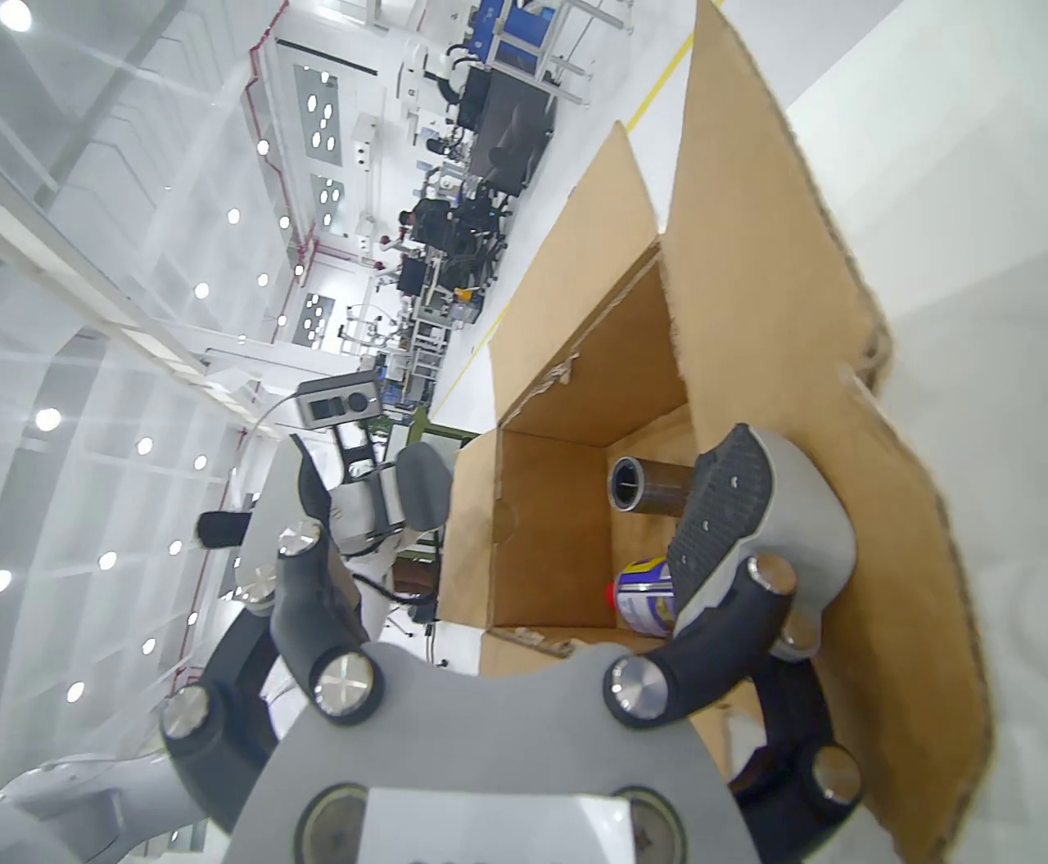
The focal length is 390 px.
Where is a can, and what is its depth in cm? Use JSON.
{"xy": [643, 594], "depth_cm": 31.2}
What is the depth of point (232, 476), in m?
6.693
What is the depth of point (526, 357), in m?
0.410
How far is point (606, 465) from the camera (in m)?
0.531
